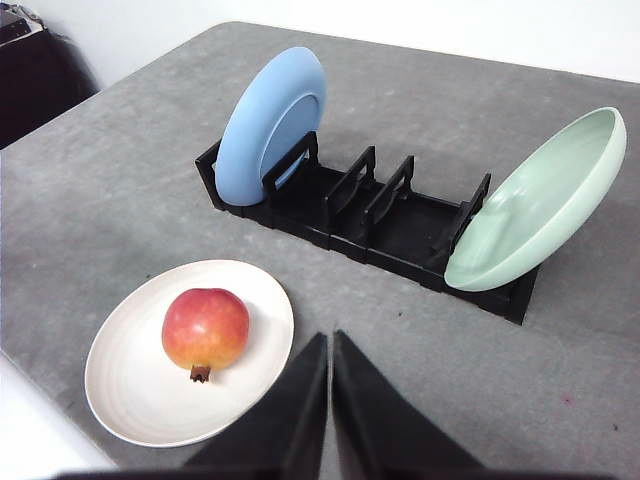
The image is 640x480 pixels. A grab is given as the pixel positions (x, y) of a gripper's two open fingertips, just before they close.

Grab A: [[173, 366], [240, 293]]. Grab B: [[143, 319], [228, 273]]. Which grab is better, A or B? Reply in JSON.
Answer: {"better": "A", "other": "slips"}

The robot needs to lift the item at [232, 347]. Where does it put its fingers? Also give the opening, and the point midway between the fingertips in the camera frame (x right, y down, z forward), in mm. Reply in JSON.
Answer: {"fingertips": [[167, 362], [244, 295]], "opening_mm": 90, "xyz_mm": [-112, 82, 420]}

